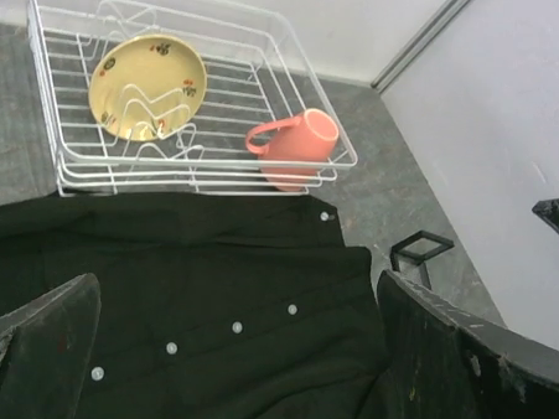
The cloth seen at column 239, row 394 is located 412 mm from the end effector's fingertips.
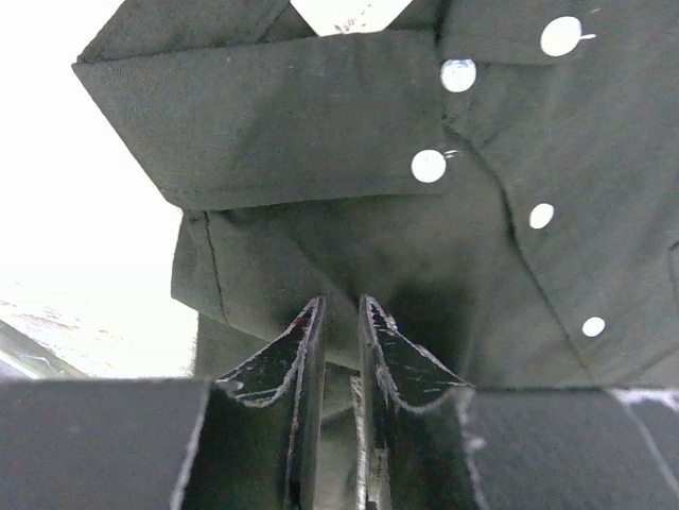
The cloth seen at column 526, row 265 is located 96 mm from the end effector's fingertips.
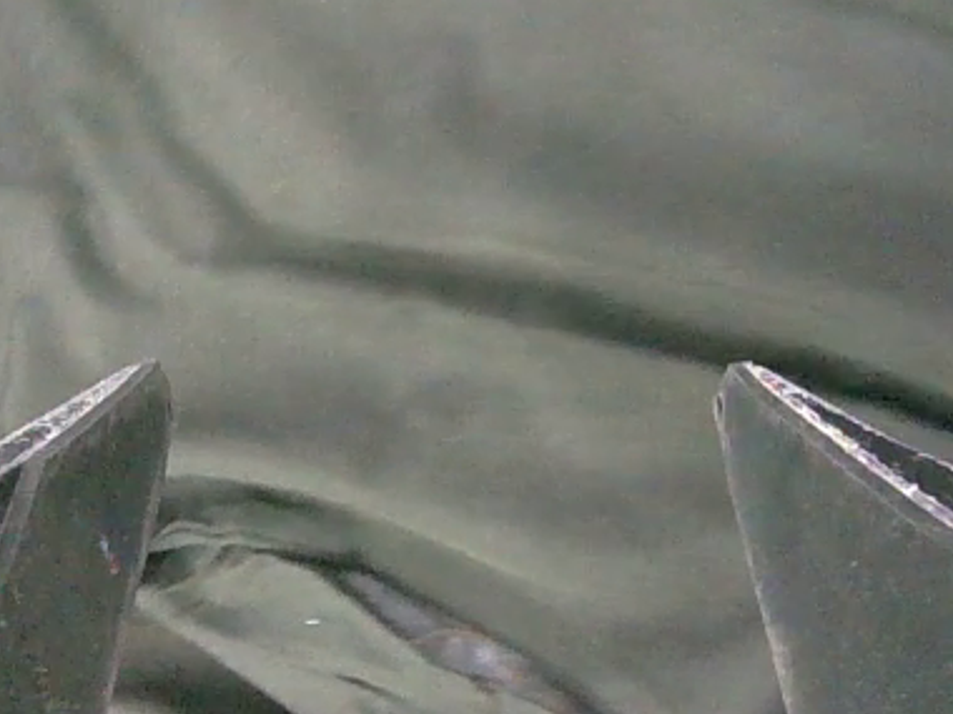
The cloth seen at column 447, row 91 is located 105 mm from the end effector's fingertips.
